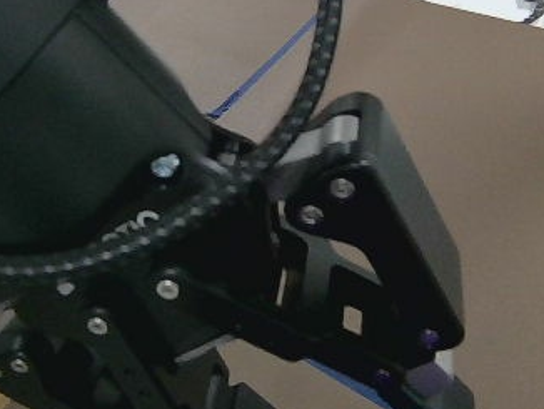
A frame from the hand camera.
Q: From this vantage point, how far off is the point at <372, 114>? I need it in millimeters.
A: 191 millimeters
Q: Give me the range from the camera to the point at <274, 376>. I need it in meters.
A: 0.553 meters
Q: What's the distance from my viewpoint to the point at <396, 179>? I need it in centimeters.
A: 18.9 centimeters
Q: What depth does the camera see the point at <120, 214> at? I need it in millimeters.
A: 186 millimeters
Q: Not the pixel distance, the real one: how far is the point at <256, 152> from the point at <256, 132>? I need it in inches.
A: 21.6 inches
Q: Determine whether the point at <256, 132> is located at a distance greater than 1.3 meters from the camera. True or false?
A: false
